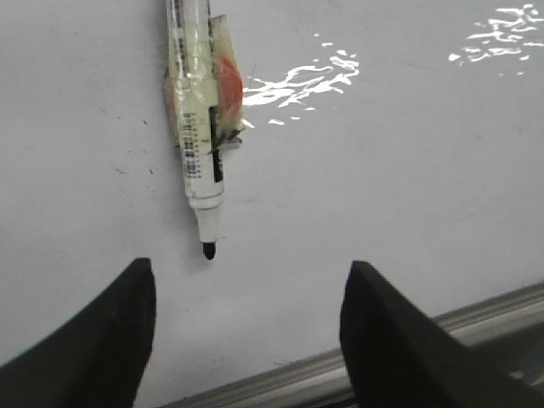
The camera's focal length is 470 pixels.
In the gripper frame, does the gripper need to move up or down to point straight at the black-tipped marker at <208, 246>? Down
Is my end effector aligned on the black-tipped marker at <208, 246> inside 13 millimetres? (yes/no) No
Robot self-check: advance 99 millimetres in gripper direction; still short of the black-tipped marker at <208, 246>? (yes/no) No
